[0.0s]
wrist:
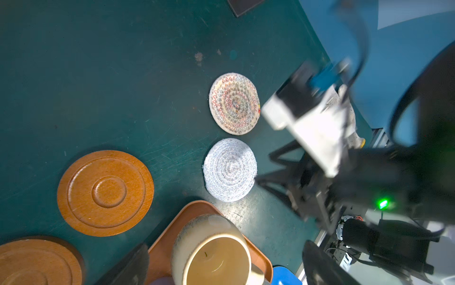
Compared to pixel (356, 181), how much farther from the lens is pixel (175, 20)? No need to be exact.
108 millimeters.

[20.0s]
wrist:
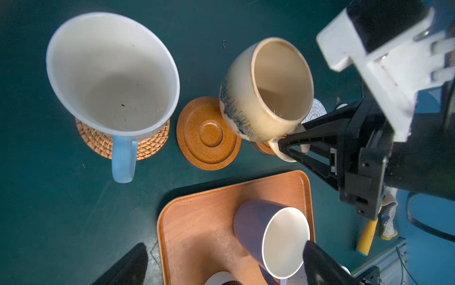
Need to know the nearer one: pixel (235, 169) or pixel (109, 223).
Pixel (109, 223).

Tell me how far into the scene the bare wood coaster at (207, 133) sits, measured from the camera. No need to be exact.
251 millimeters.

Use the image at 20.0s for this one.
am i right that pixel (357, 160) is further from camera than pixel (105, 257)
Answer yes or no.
No.

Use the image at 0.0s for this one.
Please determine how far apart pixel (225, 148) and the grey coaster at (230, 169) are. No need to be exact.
37 millimeters.

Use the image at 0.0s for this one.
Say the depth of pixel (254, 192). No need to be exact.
307 millimeters.

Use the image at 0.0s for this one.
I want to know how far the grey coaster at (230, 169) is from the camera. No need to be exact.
288 millimeters.

